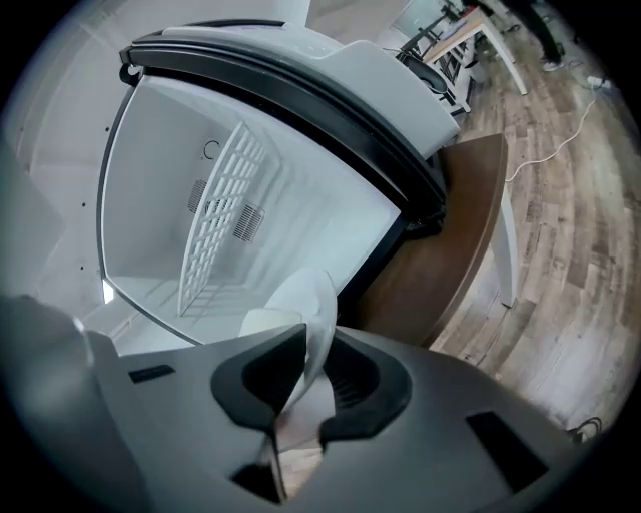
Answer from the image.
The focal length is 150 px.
Between the spot at pixel (x=365, y=316) and the spot at pixel (x=265, y=249), the one that lies farther from the camera is the spot at pixel (x=265, y=249).
Comparing the spot at pixel (x=420, y=234) with the spot at pixel (x=428, y=140), the nearer to the camera is the spot at pixel (x=428, y=140).
Along the camera's viewing axis, the spot at pixel (x=379, y=193) is 16.4 centimeters out.
Between the spot at pixel (x=284, y=213) and the spot at pixel (x=289, y=287), the nearer to the camera turns out to be the spot at pixel (x=289, y=287).
A string stretched from the spot at pixel (x=265, y=249) to the spot at pixel (x=420, y=234) would measure 34.8 centimeters.
The estimated distance from the spot at pixel (x=284, y=213) to the spot at pixel (x=428, y=140) is 31.5 centimeters.
